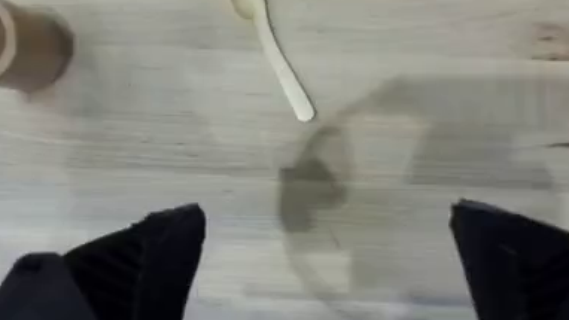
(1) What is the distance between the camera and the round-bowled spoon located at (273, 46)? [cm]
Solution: 39.3
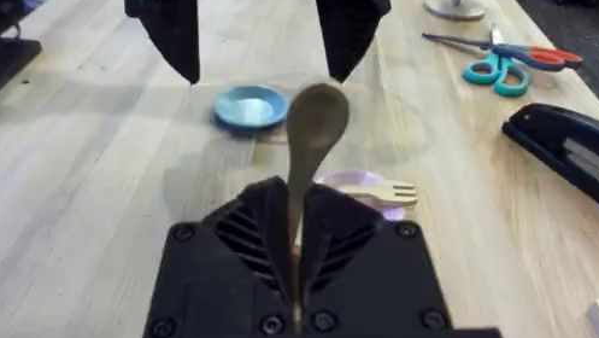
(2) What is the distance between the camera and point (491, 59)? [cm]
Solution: 58.9
